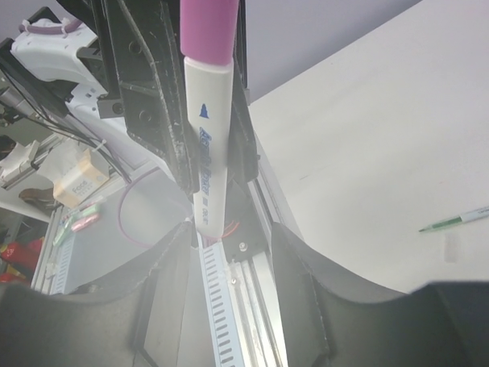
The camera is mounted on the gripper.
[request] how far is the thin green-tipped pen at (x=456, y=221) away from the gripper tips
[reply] Roughly 34.7 centimetres.
